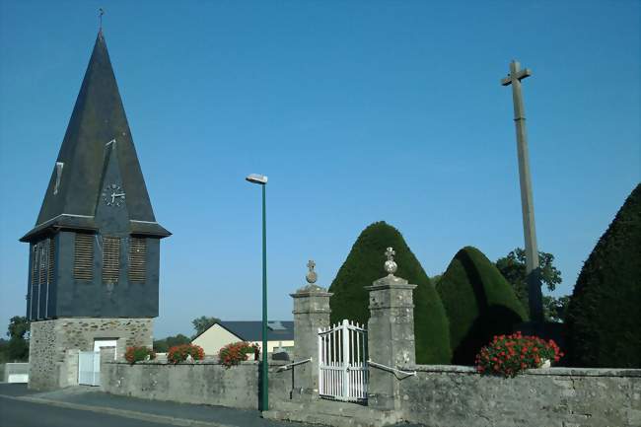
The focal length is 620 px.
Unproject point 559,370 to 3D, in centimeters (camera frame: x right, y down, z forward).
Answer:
(392, 257, 1018)

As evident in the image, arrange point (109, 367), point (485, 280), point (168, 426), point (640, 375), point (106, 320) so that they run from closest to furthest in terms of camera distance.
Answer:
point (640, 375), point (168, 426), point (485, 280), point (109, 367), point (106, 320)

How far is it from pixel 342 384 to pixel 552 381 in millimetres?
5610

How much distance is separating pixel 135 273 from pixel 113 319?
96.3 inches

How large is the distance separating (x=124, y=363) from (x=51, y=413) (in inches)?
178

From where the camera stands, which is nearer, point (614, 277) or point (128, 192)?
point (614, 277)

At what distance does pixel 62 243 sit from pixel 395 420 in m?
21.3

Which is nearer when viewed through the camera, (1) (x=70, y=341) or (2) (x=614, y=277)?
(2) (x=614, y=277)

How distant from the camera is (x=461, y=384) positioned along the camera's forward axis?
11688mm

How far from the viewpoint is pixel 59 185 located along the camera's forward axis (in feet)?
102

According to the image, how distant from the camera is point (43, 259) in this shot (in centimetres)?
3080

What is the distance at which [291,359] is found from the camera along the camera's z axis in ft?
55.7

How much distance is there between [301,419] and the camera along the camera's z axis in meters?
14.1

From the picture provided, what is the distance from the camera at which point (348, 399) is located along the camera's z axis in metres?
14.4

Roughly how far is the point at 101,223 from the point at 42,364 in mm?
7142

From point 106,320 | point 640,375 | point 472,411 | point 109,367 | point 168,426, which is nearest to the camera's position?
point 640,375

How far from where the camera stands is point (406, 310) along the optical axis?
1344 centimetres

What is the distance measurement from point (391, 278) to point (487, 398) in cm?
337

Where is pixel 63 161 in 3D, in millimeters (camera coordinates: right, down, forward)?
(-13155, -2676, 31766)

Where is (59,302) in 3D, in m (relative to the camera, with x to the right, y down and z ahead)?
(-11.84, 4.03, 28.16)

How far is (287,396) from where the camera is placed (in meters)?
15.9

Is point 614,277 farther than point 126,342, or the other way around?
point 126,342

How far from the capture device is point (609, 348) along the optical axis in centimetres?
971
